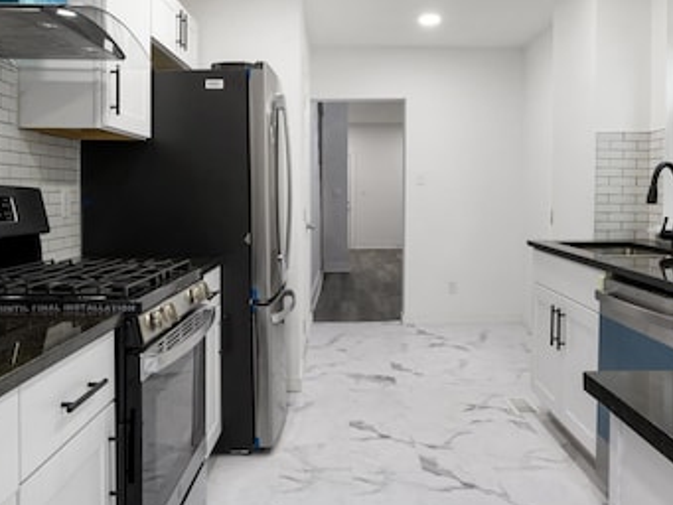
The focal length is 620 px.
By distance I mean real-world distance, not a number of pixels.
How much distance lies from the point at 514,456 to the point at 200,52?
9.18 ft

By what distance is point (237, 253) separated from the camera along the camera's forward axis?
2.74 m

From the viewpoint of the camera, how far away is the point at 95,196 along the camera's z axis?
2699 millimetres

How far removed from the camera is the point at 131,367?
5.32ft

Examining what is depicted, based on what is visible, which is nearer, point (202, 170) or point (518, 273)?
point (202, 170)

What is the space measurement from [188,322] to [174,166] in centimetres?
93

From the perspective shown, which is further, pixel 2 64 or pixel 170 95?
pixel 170 95

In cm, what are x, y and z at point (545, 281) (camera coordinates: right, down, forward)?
(105, 14, 308)

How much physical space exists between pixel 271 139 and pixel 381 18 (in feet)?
7.55

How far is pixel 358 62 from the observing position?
546 centimetres

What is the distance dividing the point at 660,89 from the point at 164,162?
256 centimetres

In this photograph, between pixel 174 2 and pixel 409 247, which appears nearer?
pixel 174 2

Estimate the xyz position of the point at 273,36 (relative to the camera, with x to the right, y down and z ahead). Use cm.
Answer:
(-38, -132, 367)

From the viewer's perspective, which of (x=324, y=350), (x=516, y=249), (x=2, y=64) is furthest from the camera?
(x=516, y=249)

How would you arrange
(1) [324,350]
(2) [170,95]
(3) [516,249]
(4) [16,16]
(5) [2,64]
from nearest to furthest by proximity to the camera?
(4) [16,16] < (5) [2,64] < (2) [170,95] < (1) [324,350] < (3) [516,249]

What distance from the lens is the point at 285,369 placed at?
10.5 feet

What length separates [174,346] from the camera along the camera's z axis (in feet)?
6.13

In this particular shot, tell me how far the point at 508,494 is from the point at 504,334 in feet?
9.18

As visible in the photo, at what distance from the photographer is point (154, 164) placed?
8.81 feet

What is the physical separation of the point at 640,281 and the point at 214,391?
1.73m

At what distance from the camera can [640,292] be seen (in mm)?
2121

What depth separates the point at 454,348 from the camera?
482cm

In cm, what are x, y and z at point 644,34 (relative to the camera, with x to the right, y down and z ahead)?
(169, -120, 325)
